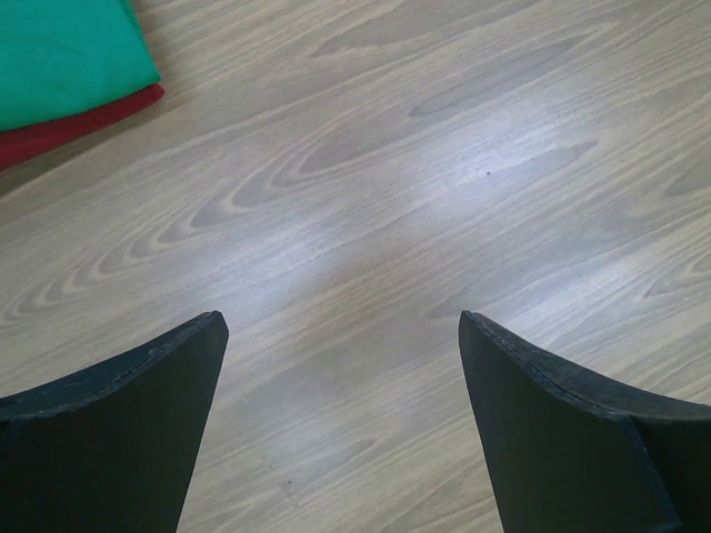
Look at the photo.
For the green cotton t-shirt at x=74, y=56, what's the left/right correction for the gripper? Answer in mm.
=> My estimate is 166 mm left.
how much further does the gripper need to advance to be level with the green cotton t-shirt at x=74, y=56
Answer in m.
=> About 0.185 m along the axis.
